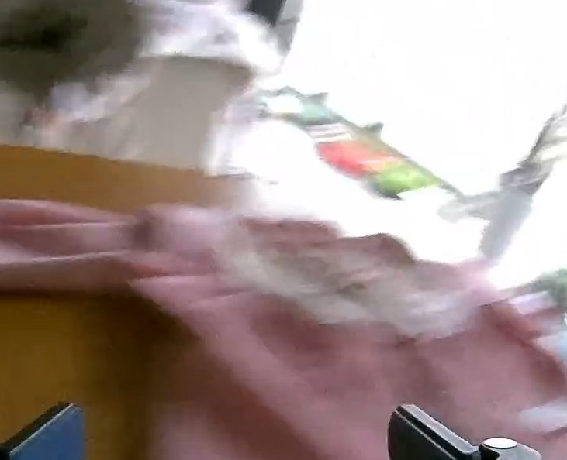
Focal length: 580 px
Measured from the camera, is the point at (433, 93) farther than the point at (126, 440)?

Yes

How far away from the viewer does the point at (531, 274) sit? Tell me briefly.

Roughly 228 centimeters from the viewpoint.

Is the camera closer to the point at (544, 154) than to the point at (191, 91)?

No

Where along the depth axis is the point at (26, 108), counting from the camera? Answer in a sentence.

I'd estimate 100 centimeters.

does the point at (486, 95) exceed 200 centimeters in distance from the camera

Yes

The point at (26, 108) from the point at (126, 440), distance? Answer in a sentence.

It's about 90 centimeters.

